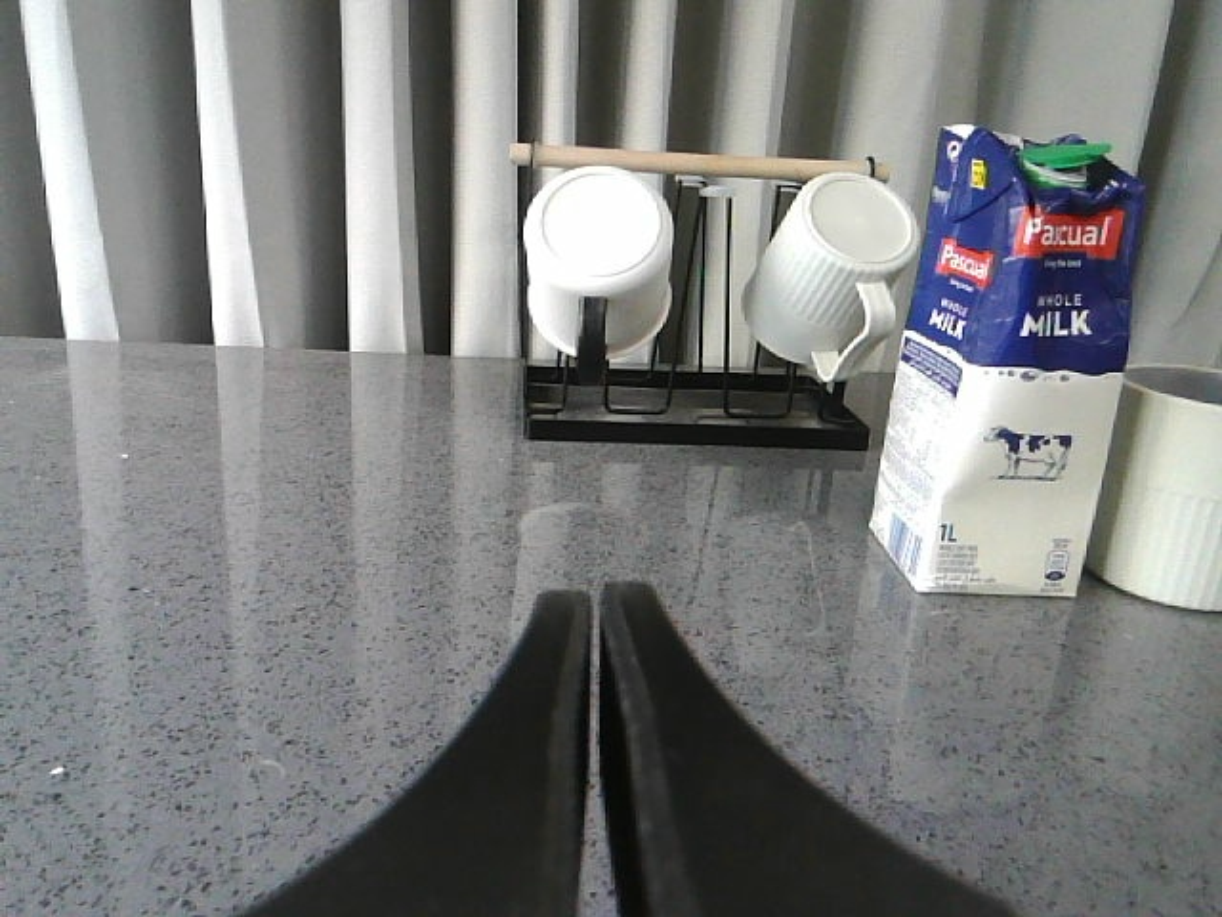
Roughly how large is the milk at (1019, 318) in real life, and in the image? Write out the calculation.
True size: about 20.0 cm
Opposite edges: (969, 593), (1053, 140)
Size in the image = sqrt((1053 - 969)^2 + (593 - 140)^2) = 461 px
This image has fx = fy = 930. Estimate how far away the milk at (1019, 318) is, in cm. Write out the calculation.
Distance = focal length * true size / size in the image = 930 * 20.0 / 461 = 40.3 cm
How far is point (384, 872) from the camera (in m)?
0.063
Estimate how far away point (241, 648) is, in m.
0.364
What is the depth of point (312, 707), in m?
0.333
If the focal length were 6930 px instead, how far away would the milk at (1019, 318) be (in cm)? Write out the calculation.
Distance = focal length * true size / size in the image = 6930 * 20.0 / 461 = 300.7 cm
